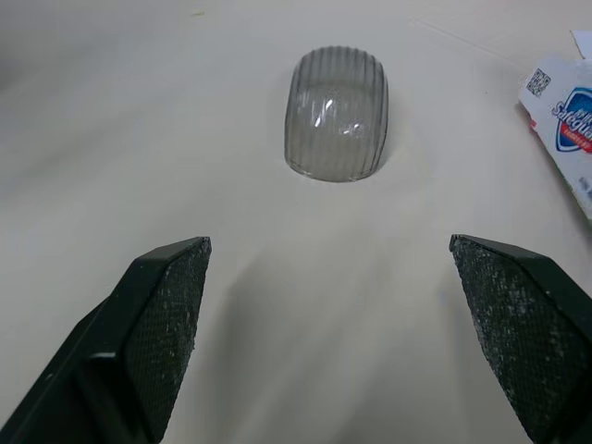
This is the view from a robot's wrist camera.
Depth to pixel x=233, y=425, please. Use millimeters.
Approximately 107 millimeters.
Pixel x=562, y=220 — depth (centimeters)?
It's 15.6 centimeters away.
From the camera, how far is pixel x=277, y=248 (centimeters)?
Somewhere near 14.5 centimeters.
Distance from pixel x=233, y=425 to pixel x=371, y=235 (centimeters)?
Best guess: 8.4 centimeters.
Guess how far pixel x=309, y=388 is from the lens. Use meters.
0.114 meters, roughly.
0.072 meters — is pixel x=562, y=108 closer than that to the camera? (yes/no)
No.
